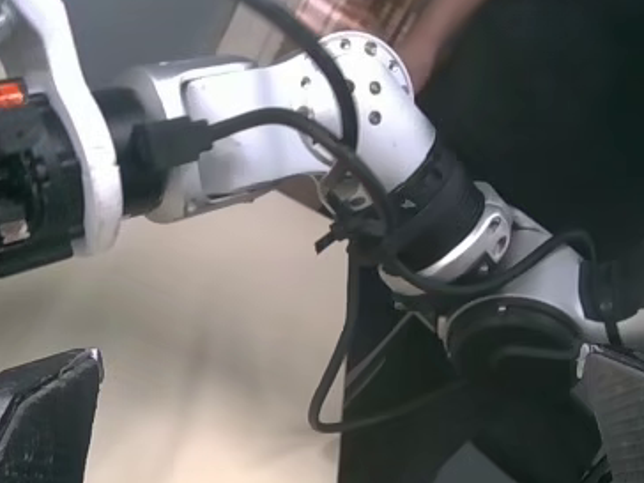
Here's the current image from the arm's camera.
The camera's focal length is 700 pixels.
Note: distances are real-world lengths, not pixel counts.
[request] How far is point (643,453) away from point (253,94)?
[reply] Approx. 218 mm.
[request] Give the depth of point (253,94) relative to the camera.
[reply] Approx. 276 mm.
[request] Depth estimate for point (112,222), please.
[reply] Approx. 239 mm.
